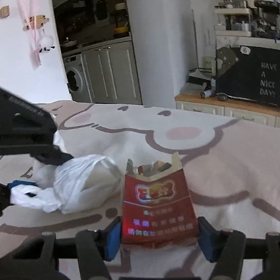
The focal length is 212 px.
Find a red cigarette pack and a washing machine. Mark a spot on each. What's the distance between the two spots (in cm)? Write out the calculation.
Red cigarette pack: at (157, 204), depth ≈ 13.7 cm
Washing machine: at (75, 77), depth ≈ 262.7 cm
Gap in the image plane ≈ 181.7 cm
Depth gap = 262.7 - 13.7 = 249.0 cm
Total distance = √(gap in the image plane² + depth gap²) = √(181.7² + 249.0²) = 308.2 cm
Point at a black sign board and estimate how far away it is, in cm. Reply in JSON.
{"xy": [251, 77], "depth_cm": 155.7}
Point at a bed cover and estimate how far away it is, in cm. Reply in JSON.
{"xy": [270, 176], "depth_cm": 20.6}
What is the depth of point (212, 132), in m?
0.30
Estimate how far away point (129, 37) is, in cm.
188.1
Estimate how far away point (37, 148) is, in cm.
15.1
